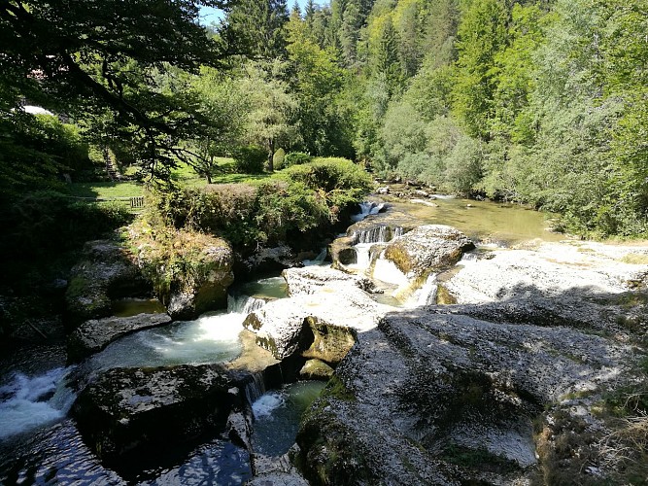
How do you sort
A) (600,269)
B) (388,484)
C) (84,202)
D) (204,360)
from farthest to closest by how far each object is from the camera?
(84,202), (600,269), (204,360), (388,484)

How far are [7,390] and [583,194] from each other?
20.0 meters

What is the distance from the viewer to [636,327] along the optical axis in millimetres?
6535

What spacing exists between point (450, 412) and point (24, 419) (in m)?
7.42

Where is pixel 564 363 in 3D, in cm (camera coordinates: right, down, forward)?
(365, 182, 553)

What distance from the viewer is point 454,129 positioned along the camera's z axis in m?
30.2

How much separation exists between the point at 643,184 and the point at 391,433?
45.3 feet

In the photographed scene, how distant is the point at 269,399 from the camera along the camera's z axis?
7430 millimetres

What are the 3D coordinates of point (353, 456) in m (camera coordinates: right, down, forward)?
(0.33, 2.38, 4.08)

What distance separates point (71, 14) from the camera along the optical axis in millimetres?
3420

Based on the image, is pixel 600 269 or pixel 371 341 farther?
pixel 600 269

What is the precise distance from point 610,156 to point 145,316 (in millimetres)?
17152

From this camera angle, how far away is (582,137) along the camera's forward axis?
1622 centimetres

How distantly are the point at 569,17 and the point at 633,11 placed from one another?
10427 millimetres

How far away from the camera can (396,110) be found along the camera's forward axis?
36.8 m

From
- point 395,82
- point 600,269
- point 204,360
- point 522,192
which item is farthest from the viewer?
point 395,82

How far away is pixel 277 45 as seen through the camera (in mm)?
40312

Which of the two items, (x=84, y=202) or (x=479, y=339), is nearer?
(x=479, y=339)

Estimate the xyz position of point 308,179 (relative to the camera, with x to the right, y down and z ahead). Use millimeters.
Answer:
(-776, -3176, 18234)

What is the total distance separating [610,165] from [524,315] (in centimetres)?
1055

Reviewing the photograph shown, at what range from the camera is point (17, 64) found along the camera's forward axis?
3.97 meters

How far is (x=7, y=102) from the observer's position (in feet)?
20.9

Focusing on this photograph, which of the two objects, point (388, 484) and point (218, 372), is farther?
point (218, 372)
